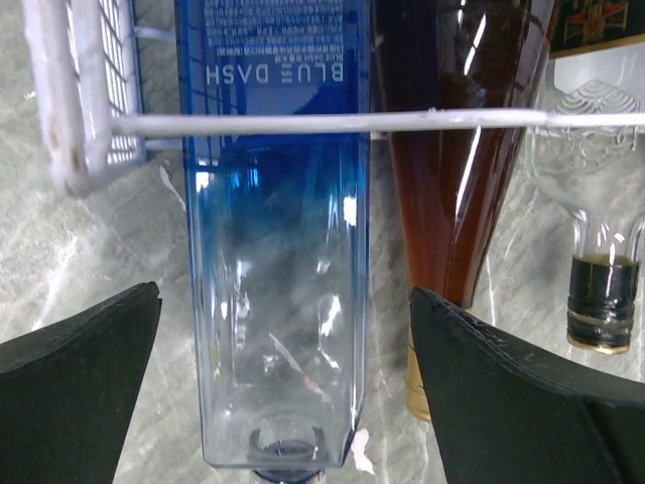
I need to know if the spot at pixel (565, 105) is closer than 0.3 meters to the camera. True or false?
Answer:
true
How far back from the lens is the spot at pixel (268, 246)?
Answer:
I'd say 0.141 meters.
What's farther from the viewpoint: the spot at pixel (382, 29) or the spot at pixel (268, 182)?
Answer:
My answer is the spot at pixel (382, 29).
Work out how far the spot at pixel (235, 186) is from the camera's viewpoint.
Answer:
Around 0.136 meters.
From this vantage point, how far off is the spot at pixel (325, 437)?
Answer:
The spot at pixel (325, 437) sits about 0.158 meters away.
